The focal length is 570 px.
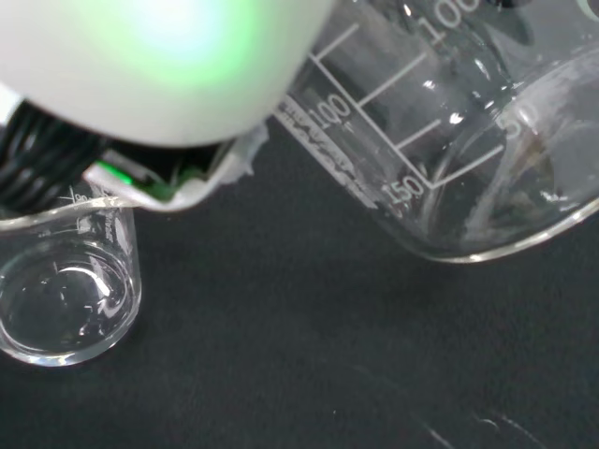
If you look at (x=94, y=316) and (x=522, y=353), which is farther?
(x=522, y=353)

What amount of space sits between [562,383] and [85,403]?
20.9 cm

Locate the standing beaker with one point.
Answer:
[65, 290]

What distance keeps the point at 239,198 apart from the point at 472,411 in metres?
0.15

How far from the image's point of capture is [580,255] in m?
0.32

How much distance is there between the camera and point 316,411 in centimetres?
24.0

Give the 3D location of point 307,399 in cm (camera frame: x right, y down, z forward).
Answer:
(0.2, 7.4, 24.2)

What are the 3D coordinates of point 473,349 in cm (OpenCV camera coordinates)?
(8.0, 5.8, 27.0)

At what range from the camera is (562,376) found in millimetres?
269

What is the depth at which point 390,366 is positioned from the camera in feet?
0.84

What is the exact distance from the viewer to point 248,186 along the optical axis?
0.31 m

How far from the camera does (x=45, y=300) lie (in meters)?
0.24

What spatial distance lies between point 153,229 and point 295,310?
0.08m

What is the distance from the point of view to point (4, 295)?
237 millimetres

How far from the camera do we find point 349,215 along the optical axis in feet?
1.01

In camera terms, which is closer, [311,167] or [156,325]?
[156,325]

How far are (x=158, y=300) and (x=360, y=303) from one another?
9.4cm
